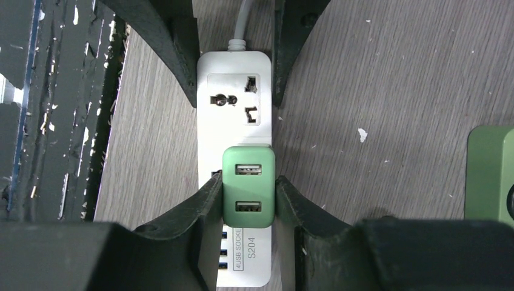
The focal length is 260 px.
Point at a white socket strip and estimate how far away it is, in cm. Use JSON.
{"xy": [233, 97], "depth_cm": 16.8}
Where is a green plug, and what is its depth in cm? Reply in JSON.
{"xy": [249, 185], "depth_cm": 12.6}
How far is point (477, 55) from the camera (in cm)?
18.7
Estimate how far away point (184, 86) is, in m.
0.161
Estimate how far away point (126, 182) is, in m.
0.209
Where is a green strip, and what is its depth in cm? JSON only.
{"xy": [491, 175], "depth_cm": 17.4}
